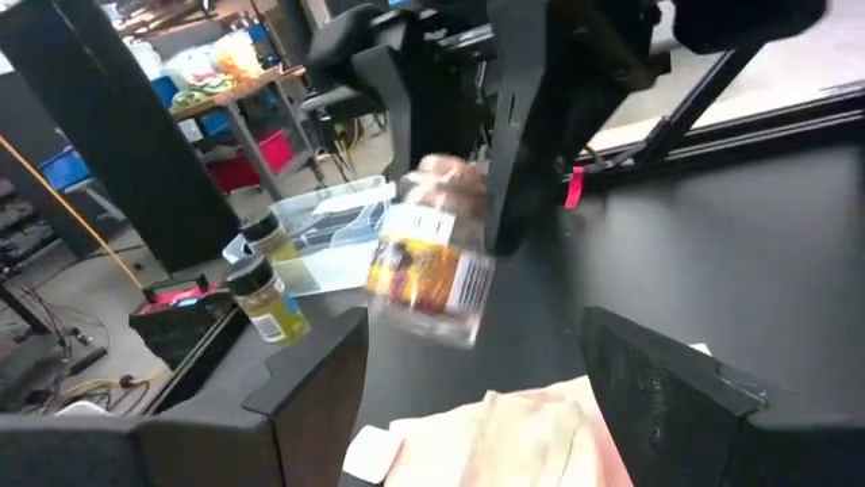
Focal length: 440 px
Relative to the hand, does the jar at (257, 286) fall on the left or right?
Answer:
left
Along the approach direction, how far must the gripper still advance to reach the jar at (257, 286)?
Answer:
roughly 11.0 inches
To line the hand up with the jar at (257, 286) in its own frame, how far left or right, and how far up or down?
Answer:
7.1 inches left and 4.7 inches down
